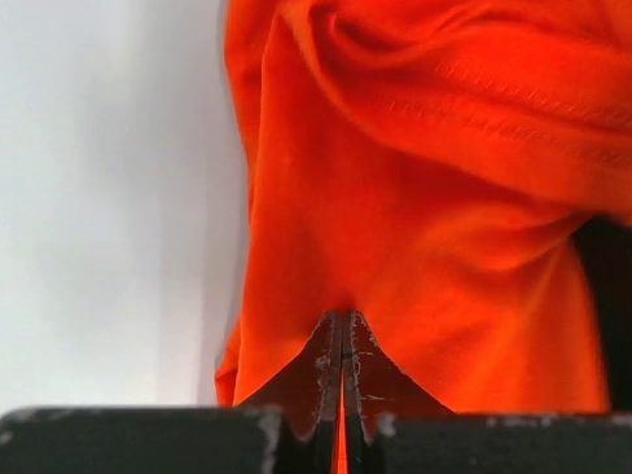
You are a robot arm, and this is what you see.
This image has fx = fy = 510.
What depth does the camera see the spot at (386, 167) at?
Approximately 5.6 inches.
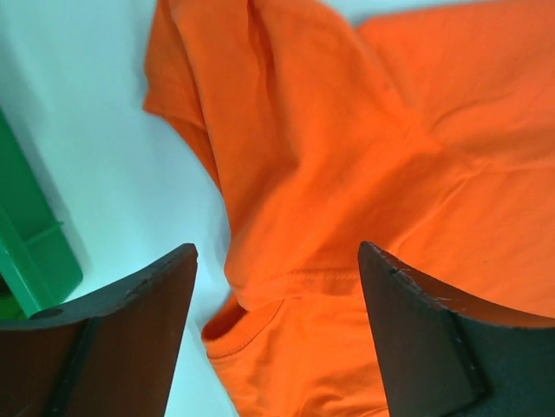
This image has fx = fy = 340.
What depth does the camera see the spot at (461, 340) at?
Approximately 2.6 inches.
